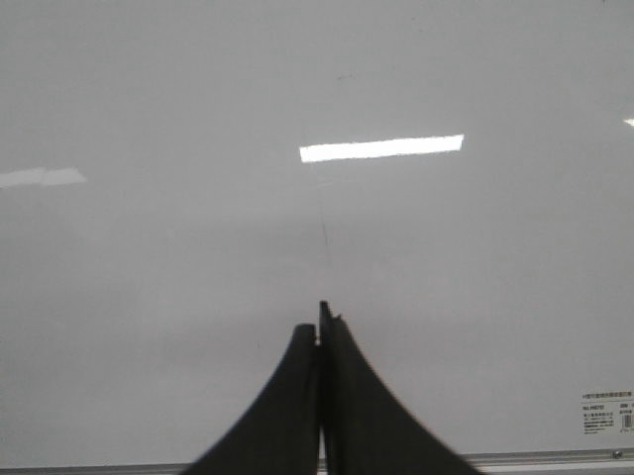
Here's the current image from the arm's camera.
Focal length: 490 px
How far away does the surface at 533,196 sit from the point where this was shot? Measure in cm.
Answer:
30.6 cm
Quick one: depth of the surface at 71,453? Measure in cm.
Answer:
34.3 cm
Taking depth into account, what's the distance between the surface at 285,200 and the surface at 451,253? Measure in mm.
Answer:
112 mm
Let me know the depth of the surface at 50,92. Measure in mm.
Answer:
324 mm
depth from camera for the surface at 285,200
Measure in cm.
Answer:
31.6 cm
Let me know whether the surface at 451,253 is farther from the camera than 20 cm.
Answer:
yes
